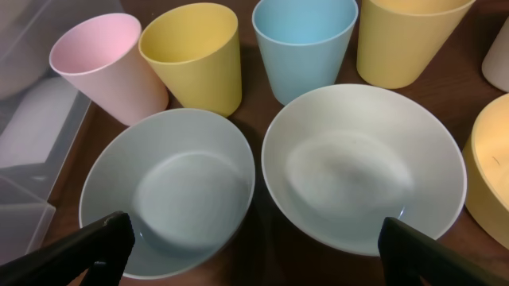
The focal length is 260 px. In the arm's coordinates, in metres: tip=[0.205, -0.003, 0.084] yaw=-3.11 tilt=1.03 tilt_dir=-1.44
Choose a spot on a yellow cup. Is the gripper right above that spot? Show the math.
Yellow cup: at (188, 46)
Where the gripper would land: (275, 272)
Gap right in the picture ≈ -0.069 m
Gap up in the picture ≈ 0.184 m
Picture right, in the arm's axes = (cos(yaw), sin(yaw)) = (cos(-3.11), sin(-3.11)) = (-1.000, -0.032)
Picture up, in the arm's axes = (-sin(yaw), cos(yaw)) = (0.032, -1.000)
Move = gap right × picture right + gap up × picture up = -0.069 × (-1.000, -0.032) + 0.184 × (0.032, -1.000) = (0.075, -0.182) m
Goal = tip + move = (0.205, -0.003) + (0.075, -0.182) = (0.280, -0.185) m
Length of the move = √(0.075² + (-0.182)²) = 0.197 m
Lined up (within 0.02 m)? 0.197 ≥ 0.02, so no
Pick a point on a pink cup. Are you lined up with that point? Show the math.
Pink cup: at (96, 59)
Where the gripper would land: (275, 272)
Gap right in the picture ≈ -0.157 m
Gap up in the picture ≈ 0.176 m
Picture right, in the arm's axes = (cos(yaw), sin(yaw)) = (cos(-3.11), sin(-3.11)) = (-1.000, -0.032)
Picture up, in the arm's axes = (-sin(yaw), cos(yaw)) = (0.032, -1.000)
Move = gap right × picture right + gap up × picture up = -0.157 × (-1.000, -0.032) + 0.176 × (0.032, -1.000) = (0.163, -0.171) m
Goal = tip + move = (0.205, -0.003) + (0.163, -0.171) = (0.368, -0.174) m
Length of the move = √(0.163² + (-0.171)²) = 0.236 m
Lined up (within 0.02 m)? 0.236 ≥ 0.02, so no
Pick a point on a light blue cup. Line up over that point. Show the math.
Light blue cup: at (303, 27)
Where the gripper would land: (275, 272)
Gap right in the picture ≈ 0.038 m
Gap up in the picture ≈ 0.198 m
Picture right, in the arm's axes = (cos(yaw), sin(yaw)) = (cos(-3.11), sin(-3.11)) = (-1.000, -0.032)
Picture up, in the arm's axes = (-sin(yaw), cos(yaw)) = (0.032, -1.000)
Move = gap right × picture right + gap up × picture up = 0.038 × (-1.000, -0.032) + 0.198 × (0.032, -1.000) = (-0.032, -0.199) m
Goal = tip + move = (0.205, -0.003) + (-0.032, -0.199) = (0.173, -0.202) m
Length of the move = √((-0.032)² + (-0.199)²) = 0.202 m
Lined up before moving (within 0.02 m)? 0.202 ≥ 0.02, so no
